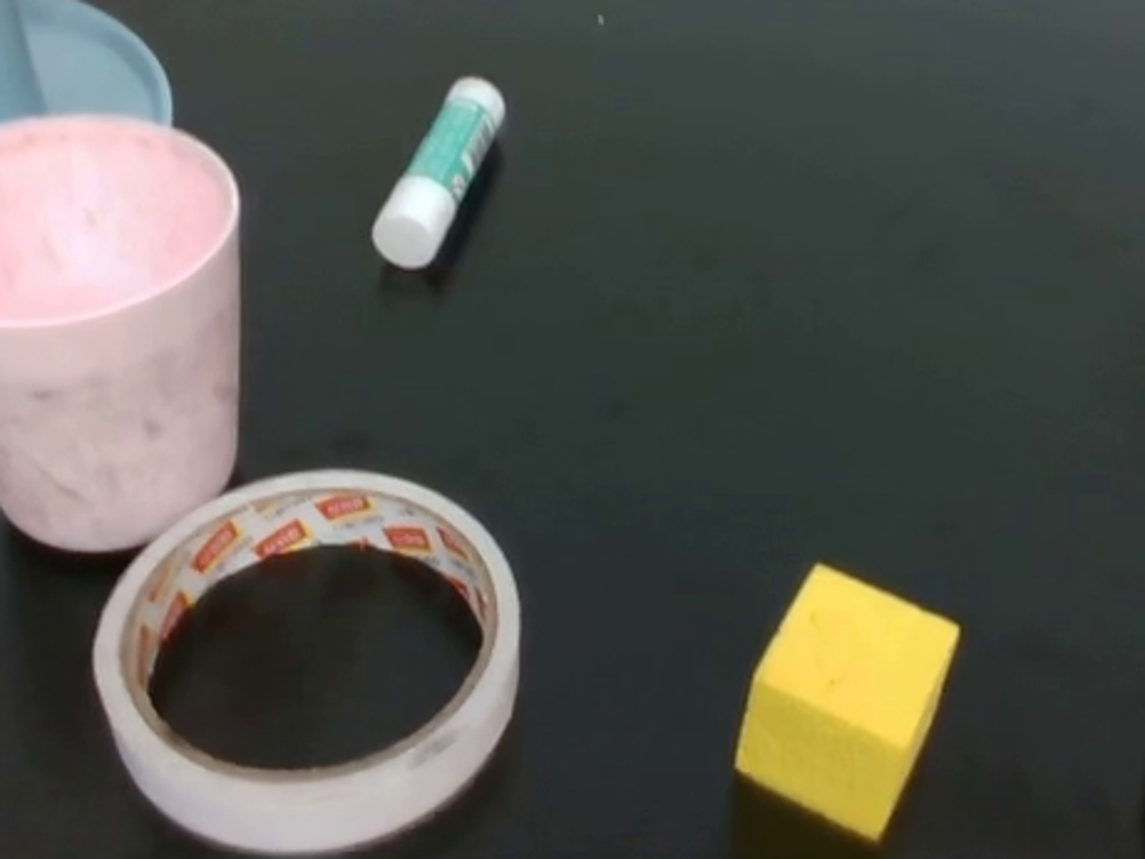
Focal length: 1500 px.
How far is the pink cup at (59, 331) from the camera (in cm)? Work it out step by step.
Physical span: about 10.2 cm
Edges: (59, 117), (59, 544)
Span in pixels = 544 - 117 = 427 px
Depth = focal length * physical span / span in pixels = 1500 * 10.2 / 427 = 35.8 cm
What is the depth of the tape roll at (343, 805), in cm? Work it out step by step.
Physical span: about 8.8 cm
Edges: (112, 734), (515, 590)
Span in pixels = sqrt((515 - 112)^2 + (734 - 590)^2) = 428 px
Depth = focal length * physical span / span in pixels = 1500 * 8.8 / 428 = 30.8 cm
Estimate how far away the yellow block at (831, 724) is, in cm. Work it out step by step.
Physical span: about 4.9 cm
Edges: (797, 802), (890, 593)
Span in pixels = sqrt((890 - 797)^2 + (802 - 593)^2) = 229 px
Depth = focal length * physical span / span in pixels = 1500 * 4.9 / 229 = 32.1 cm
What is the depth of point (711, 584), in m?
0.368
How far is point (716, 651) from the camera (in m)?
0.353
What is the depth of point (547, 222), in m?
0.470
